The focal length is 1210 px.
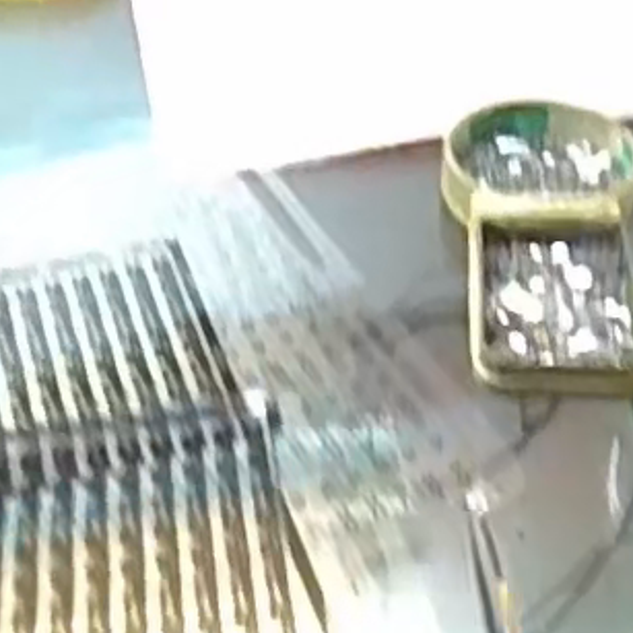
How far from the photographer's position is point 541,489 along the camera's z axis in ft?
1.91

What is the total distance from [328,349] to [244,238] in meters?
0.07

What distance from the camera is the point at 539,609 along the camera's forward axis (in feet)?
1.77

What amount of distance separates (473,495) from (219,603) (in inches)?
3.38

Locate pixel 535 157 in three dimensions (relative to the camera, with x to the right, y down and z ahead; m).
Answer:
(0.094, -0.068, 0.512)

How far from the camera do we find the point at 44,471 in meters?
0.39

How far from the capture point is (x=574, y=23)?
0.63m

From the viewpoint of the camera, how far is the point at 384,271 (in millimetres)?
500

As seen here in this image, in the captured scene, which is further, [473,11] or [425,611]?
[473,11]

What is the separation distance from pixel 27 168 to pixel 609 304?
1.546 ft

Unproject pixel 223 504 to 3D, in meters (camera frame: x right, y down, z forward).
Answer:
(-0.029, 0.059, 0.378)

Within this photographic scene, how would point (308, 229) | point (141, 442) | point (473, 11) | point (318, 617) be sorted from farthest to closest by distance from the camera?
point (473, 11), point (308, 229), point (141, 442), point (318, 617)

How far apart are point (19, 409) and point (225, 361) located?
0.07 meters

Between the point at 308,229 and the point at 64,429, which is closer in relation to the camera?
the point at 64,429

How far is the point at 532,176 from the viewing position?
50.4 cm

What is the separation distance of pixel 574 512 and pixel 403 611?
0.25 meters

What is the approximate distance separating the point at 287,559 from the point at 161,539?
3.9cm

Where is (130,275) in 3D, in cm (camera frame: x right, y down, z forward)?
(-7.0, -1.6, 46.3)

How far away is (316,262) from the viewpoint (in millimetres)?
472

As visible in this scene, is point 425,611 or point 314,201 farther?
point 314,201

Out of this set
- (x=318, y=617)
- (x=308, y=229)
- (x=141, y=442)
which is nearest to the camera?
(x=318, y=617)

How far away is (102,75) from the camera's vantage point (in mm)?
762

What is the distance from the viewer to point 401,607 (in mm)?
349
